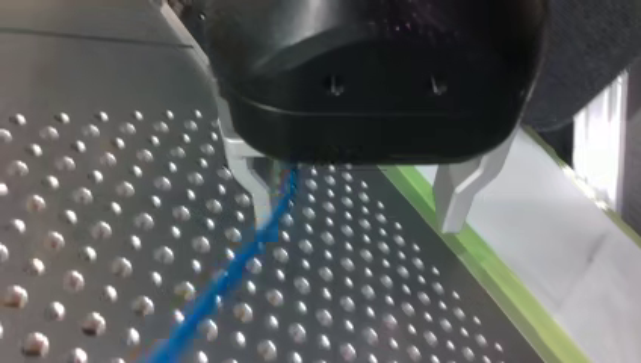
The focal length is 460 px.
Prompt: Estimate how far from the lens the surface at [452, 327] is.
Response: 28.4 centimeters

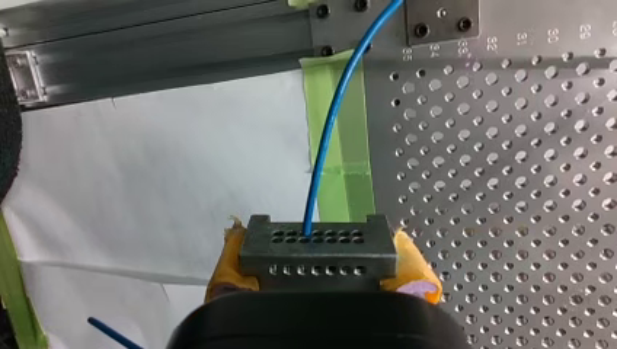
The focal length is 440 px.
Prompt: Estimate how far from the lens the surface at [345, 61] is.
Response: 34.7 centimeters

